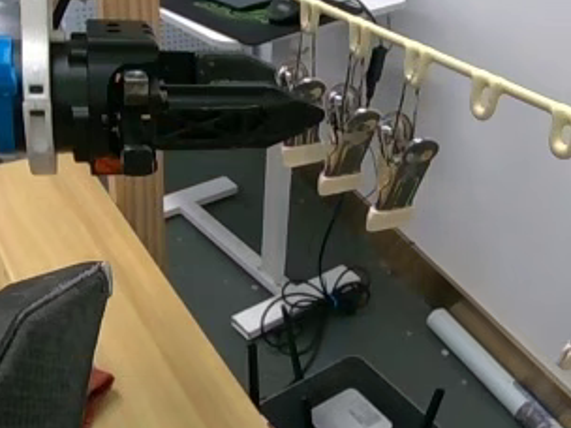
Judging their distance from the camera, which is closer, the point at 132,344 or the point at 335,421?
the point at 132,344

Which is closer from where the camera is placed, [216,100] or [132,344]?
[216,100]

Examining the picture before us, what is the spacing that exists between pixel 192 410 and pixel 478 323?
43.44 inches

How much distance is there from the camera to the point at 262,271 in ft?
5.13

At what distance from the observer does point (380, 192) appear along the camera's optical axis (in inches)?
12.28

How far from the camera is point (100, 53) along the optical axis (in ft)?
0.95

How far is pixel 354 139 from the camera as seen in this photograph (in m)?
0.32

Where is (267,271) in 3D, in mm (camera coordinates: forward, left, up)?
(1524, 35, -118)

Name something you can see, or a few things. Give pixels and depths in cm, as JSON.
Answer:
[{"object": "black box", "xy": [359, 427], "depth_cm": 122.1}]

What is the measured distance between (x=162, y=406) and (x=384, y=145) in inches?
9.50

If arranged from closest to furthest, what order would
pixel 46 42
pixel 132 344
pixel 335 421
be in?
pixel 46 42 < pixel 132 344 < pixel 335 421

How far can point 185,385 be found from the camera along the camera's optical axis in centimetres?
47.1

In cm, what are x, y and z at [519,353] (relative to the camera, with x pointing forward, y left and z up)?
(137.6, -44.1, -26.4)

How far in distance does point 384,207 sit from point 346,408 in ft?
3.28

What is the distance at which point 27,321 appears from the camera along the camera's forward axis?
7.8 centimetres

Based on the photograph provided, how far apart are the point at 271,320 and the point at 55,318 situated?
1377 millimetres

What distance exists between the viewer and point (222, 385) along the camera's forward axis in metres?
0.47

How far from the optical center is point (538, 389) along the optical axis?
53.30 inches
